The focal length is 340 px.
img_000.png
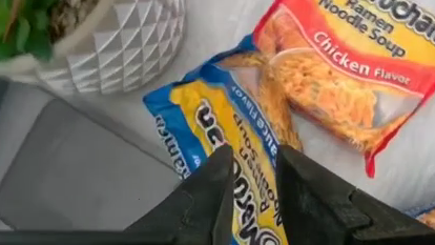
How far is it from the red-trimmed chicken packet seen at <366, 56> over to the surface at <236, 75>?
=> 0.100 meters
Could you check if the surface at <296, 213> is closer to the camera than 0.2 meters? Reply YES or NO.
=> YES
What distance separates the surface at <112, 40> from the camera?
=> 0.180 meters
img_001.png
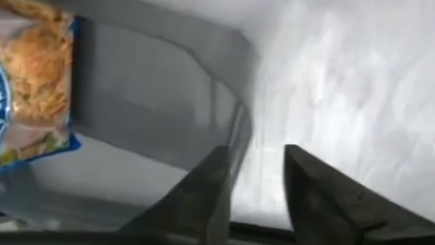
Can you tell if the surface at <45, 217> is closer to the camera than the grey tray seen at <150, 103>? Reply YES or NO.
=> NO
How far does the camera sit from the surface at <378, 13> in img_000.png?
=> 0.231 meters
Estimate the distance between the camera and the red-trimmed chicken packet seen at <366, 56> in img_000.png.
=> 0.232 meters
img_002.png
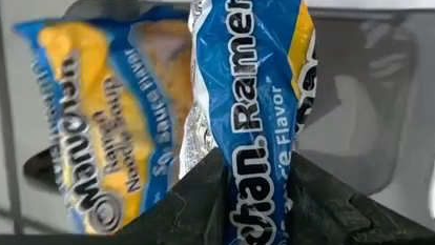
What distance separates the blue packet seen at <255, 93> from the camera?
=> 0.084 meters
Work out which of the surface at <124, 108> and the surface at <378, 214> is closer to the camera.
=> The surface at <378, 214>
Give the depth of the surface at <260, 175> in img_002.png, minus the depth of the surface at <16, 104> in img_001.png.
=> -0.127 meters
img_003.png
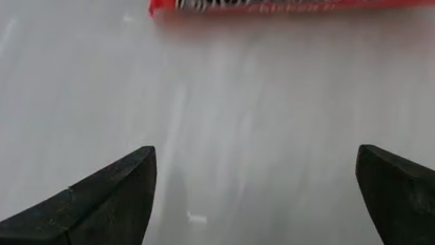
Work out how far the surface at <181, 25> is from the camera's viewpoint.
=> 0.145 meters
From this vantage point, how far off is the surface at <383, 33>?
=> 0.139 meters
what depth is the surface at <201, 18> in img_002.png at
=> 0.091 meters
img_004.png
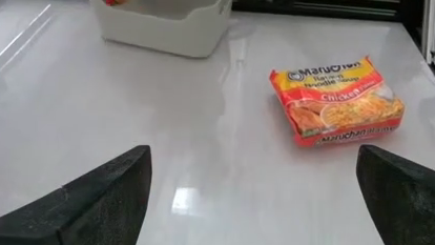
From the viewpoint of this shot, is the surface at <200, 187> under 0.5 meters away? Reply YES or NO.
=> YES
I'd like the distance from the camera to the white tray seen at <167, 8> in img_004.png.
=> 0.571 meters
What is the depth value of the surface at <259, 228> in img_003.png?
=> 0.121 meters
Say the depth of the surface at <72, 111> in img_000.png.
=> 0.293 meters
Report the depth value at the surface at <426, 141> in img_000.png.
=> 0.250 meters
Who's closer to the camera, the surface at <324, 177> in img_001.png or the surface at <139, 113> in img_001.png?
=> The surface at <324, 177> in img_001.png
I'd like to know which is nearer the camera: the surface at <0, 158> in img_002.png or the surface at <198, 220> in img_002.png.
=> The surface at <198, 220> in img_002.png
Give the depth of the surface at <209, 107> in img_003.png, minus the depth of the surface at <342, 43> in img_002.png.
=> -0.073 meters
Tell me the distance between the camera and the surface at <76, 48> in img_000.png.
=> 0.165 meters
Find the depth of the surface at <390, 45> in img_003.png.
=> 0.137 meters
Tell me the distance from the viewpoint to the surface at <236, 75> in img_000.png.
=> 0.200 meters
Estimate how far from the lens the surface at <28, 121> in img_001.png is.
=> 0.222 meters
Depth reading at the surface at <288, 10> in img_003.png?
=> 0.145 meters
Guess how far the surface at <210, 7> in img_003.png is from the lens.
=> 0.136 meters
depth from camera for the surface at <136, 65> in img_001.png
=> 0.233 meters
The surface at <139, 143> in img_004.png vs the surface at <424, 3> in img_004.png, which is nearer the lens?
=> The surface at <139, 143> in img_004.png
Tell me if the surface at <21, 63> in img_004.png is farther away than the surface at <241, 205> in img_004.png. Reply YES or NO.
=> YES
